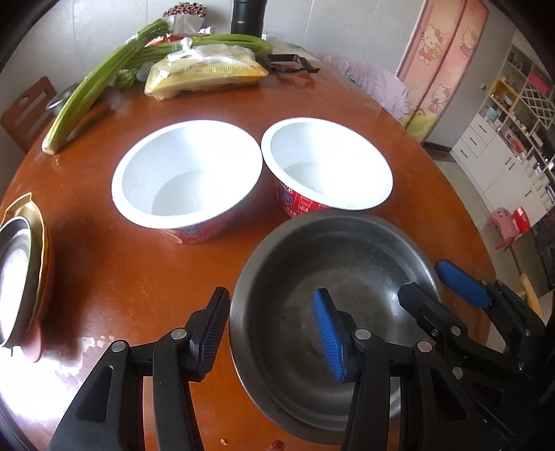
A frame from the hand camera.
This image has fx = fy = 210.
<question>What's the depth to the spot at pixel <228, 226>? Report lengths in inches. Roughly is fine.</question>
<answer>Around 7in</answer>
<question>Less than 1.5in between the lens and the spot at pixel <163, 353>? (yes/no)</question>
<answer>No</answer>
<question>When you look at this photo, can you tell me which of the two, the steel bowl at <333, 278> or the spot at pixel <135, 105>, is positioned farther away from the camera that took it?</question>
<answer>The spot at pixel <135, 105></answer>
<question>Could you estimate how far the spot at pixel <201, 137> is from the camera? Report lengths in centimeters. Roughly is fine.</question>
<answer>Around 16cm</answer>
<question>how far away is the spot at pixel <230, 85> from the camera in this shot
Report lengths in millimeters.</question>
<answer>Around 299mm</answer>
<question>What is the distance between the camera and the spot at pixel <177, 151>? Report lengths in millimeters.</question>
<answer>Around 165mm</answer>
